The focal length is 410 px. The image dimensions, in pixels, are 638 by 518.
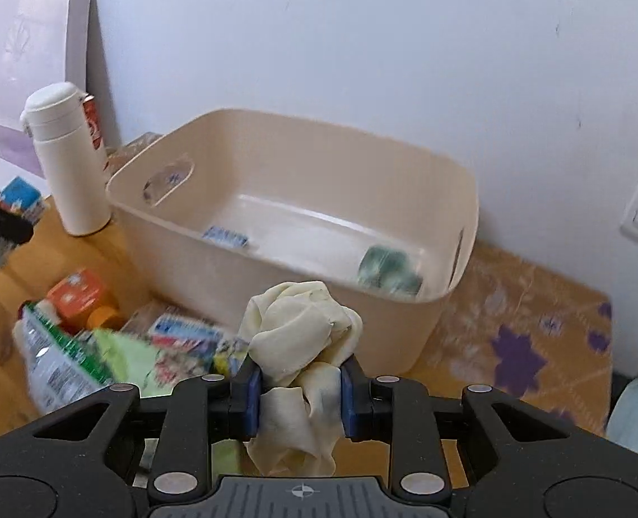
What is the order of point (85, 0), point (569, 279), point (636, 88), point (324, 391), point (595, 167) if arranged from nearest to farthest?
1. point (324, 391)
2. point (636, 88)
3. point (595, 167)
4. point (569, 279)
5. point (85, 0)

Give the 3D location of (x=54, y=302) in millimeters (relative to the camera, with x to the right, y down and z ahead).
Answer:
(-232, 38, 306)

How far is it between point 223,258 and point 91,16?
55.8cm

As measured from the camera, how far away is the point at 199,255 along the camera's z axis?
29.0cm

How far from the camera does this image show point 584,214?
15.22 inches

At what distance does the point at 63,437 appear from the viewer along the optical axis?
2.61 inches

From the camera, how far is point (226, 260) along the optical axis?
0.914 ft

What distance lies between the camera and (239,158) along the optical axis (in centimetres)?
47.7

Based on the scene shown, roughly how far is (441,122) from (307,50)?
0.174m

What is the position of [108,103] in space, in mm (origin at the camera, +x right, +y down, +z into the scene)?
(-368, -274, 619)

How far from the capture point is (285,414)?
0.358 ft

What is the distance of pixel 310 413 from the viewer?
0.370ft

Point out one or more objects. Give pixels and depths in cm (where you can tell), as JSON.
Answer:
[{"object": "ruffled green scrunchie", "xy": [386, 267], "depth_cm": 38.3}, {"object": "red can", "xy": [93, 121]}, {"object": "small blue-and-white packet", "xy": [225, 236]}]

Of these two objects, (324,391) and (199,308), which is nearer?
(324,391)

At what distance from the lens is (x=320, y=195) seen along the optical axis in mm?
465

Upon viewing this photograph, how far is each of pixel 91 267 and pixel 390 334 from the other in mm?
328

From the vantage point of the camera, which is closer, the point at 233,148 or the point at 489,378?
the point at 489,378

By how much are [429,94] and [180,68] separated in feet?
1.162
